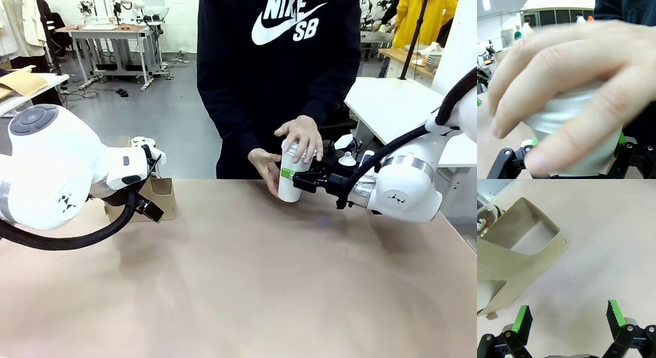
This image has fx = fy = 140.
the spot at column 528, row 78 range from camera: 2.7 inches
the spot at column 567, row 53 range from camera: 2.7 inches
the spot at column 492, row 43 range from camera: 203.7 inches
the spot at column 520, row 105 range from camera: 2.8 inches
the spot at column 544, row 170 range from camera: 2.4 inches
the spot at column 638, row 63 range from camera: 2.7 inches
